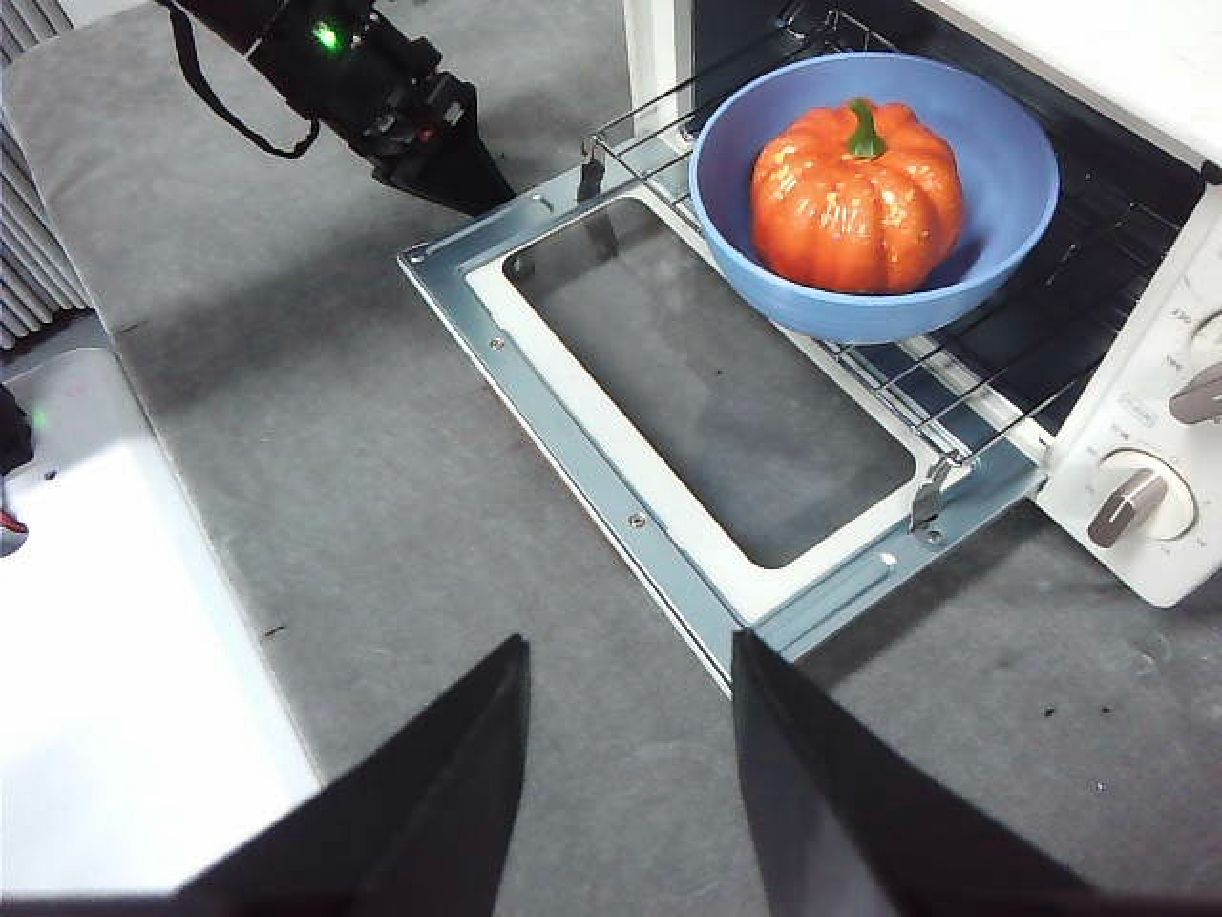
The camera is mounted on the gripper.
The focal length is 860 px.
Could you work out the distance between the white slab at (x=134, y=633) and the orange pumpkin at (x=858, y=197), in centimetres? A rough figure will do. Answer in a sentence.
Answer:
As the crow flies, the white slab at (x=134, y=633) to the orange pumpkin at (x=858, y=197) is 36 centimetres.
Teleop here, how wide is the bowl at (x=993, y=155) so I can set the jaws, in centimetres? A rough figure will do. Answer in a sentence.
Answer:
The bowl at (x=993, y=155) is roughly 13 centimetres across.
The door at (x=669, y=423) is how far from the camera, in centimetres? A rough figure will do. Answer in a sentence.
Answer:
The door at (x=669, y=423) is at a depth of 44 centimetres.
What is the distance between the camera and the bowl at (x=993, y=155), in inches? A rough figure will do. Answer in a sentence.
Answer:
The range from the camera to the bowl at (x=993, y=155) is 14 inches.
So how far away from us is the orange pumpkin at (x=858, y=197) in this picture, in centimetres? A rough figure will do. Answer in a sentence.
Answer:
Relative to the camera, the orange pumpkin at (x=858, y=197) sits at a depth of 32 centimetres.
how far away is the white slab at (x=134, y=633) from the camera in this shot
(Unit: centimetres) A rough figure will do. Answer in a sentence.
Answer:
The white slab at (x=134, y=633) is at a depth of 40 centimetres.
